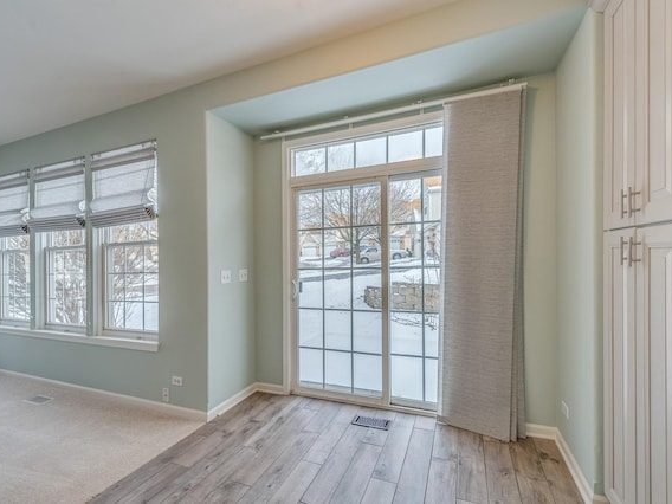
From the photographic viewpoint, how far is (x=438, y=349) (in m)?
2.53

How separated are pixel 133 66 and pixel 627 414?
11.6ft

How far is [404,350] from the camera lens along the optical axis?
2.71m

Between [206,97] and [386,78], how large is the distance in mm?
1450

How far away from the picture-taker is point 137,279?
304 cm

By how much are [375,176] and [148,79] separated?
6.41 ft

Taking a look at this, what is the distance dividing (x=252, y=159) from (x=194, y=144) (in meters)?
0.62

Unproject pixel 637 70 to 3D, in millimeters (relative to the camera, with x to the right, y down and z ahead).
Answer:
(1242, -751, 1376)

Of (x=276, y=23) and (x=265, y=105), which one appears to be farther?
(x=265, y=105)

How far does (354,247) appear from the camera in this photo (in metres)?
2.85

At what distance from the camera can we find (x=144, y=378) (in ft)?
9.30

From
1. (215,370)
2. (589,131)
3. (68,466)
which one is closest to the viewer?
(589,131)

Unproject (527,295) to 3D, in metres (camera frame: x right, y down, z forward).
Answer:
(1.33, 0.30, 2.31)

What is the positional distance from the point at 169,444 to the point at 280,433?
770mm

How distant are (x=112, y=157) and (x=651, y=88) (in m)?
3.73

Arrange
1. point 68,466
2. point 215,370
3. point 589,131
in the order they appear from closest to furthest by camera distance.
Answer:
point 589,131, point 68,466, point 215,370

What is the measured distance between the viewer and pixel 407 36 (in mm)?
1991

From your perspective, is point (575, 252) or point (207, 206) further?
point (207, 206)

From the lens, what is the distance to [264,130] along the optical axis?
307cm

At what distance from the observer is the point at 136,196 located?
112 inches

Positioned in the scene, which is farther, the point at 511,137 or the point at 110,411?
the point at 110,411

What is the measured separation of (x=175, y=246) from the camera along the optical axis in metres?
2.73

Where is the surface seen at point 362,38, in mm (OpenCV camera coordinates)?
(170, -1380, 2111)
